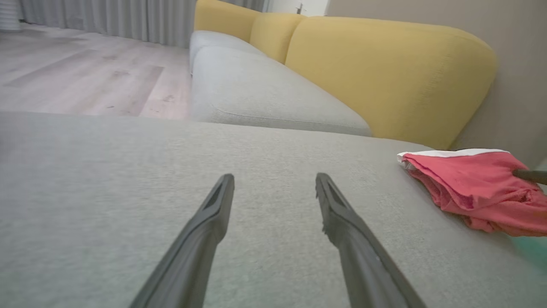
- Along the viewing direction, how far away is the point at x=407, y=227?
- Roughly 21.9 centimetres
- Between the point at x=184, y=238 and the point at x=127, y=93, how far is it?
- Roughly 155.9 centimetres
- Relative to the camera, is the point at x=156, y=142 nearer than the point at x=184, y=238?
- No
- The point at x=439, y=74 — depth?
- Roughly 57.9 centimetres
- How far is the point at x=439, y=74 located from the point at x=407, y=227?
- Roughly 58.6 centimetres
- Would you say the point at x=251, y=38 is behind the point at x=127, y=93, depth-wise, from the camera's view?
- Yes
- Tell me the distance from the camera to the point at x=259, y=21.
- Roughly 211.4 centimetres
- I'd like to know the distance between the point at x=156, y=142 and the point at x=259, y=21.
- Roughly 235.4 centimetres
